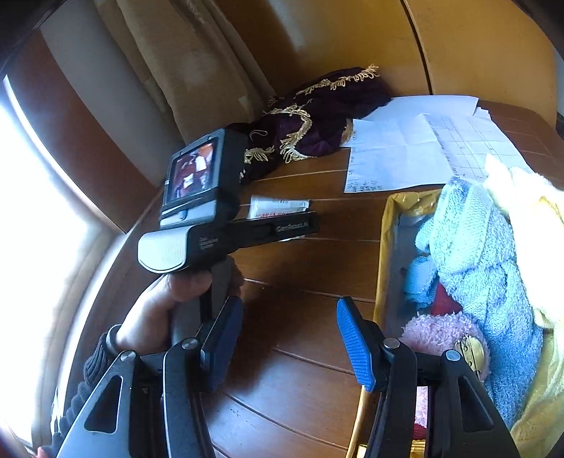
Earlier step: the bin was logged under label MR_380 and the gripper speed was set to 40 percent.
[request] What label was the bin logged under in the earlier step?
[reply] The bin was logged under label MR_380.
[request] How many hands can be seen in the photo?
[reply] One hand
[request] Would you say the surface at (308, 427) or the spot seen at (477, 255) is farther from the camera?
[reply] The surface at (308, 427)
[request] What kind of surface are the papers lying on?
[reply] They are lying on a brown wooden surface with visible lines between the planks.
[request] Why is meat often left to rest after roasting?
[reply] So the juices spread back through it
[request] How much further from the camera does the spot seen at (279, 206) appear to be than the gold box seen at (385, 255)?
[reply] 172 millimetres
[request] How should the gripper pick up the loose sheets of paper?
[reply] Gently by an edge, without creasing them
